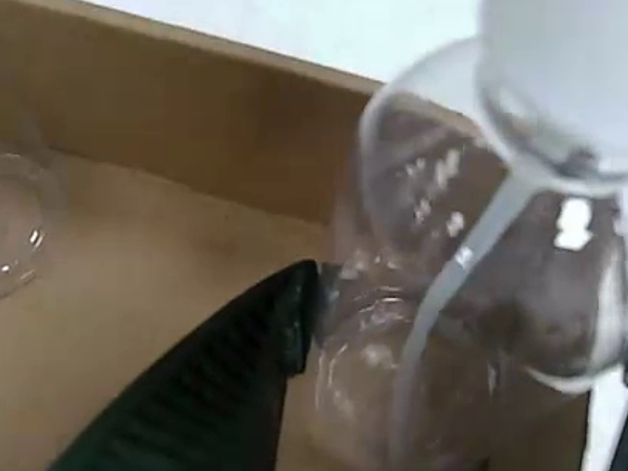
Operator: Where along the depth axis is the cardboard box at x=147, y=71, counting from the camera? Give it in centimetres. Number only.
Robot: 14.0
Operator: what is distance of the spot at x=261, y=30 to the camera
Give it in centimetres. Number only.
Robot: 21.0
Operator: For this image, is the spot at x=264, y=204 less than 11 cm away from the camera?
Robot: No
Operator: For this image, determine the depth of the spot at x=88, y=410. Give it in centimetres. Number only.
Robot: 15.4
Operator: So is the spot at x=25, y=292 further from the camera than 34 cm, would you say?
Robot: No
